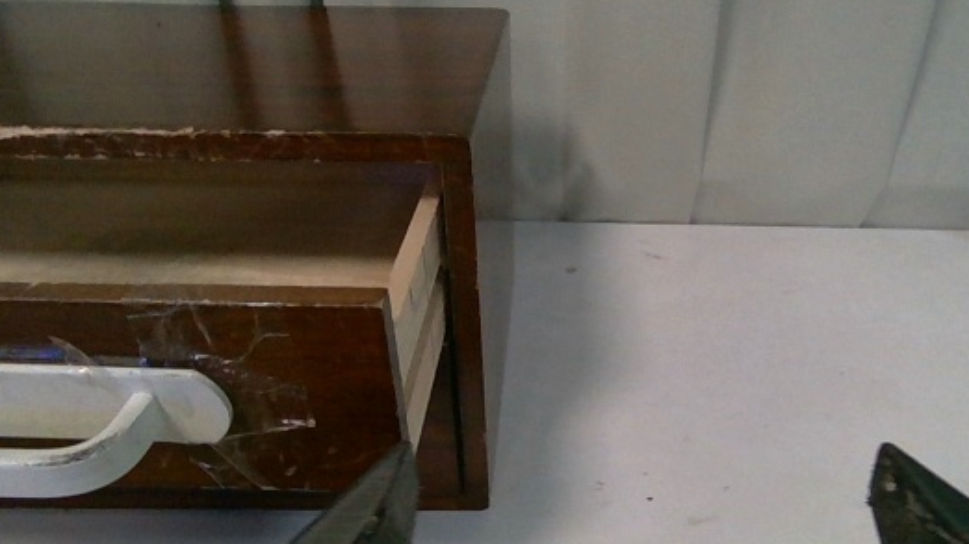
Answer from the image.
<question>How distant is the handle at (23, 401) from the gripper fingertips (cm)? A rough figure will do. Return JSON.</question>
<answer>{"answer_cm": 22}</answer>
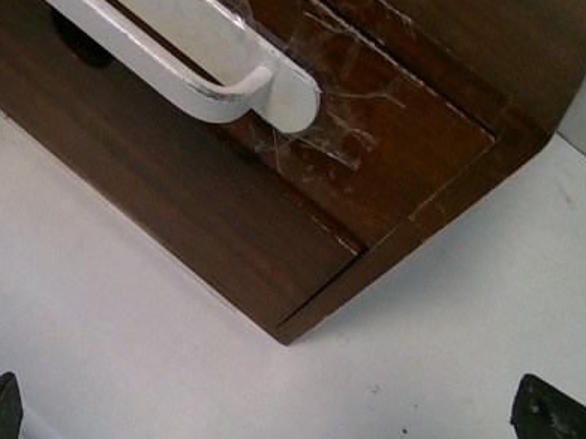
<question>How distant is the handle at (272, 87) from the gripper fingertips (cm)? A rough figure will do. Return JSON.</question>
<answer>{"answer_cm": 15}</answer>
